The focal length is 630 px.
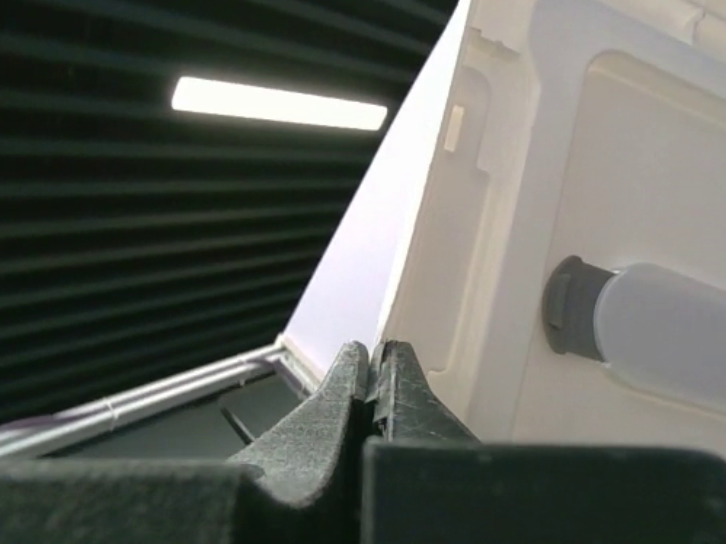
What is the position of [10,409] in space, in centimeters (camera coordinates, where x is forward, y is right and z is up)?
(271.6, -145.6, -57.2)

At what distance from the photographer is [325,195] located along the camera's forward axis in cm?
318.4

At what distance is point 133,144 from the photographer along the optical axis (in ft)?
7.260

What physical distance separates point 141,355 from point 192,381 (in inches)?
84.56

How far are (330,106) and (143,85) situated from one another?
2.692 feet

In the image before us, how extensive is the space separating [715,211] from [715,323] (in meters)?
0.040

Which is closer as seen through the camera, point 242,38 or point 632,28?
point 632,28

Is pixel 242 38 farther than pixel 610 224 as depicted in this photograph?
Yes

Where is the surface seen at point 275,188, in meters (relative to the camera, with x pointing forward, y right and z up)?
(2.922, -0.391, 0.381)

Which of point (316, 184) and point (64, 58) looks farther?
point (316, 184)

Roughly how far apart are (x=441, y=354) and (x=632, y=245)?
0.083 m

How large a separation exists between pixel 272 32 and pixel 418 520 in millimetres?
2490

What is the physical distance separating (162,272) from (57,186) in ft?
2.363

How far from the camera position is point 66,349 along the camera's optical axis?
271.4cm

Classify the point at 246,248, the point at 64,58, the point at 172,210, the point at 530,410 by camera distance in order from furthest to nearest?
the point at 246,248 > the point at 172,210 > the point at 64,58 > the point at 530,410

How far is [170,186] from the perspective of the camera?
2.519m

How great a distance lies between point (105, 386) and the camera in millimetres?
3021

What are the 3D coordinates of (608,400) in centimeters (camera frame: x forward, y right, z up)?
(18.4, 7.4, -3.9)

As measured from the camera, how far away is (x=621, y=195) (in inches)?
7.68

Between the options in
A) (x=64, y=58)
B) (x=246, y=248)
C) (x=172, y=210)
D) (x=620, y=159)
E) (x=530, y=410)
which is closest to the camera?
(x=530, y=410)

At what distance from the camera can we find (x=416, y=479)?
0.033 metres

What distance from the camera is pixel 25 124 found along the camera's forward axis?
1.907 meters

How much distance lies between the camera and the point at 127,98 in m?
2.045
